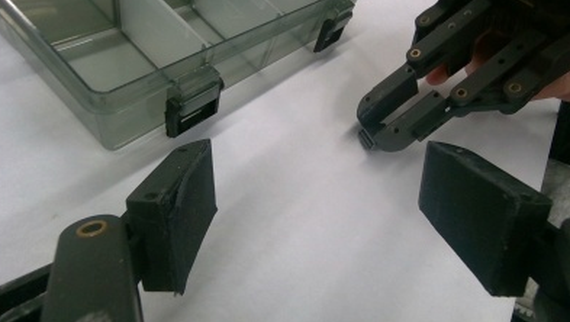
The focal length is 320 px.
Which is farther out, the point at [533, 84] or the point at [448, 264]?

the point at [448, 264]

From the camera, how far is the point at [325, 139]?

18.3 cm

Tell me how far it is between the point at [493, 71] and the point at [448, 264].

10.4 cm

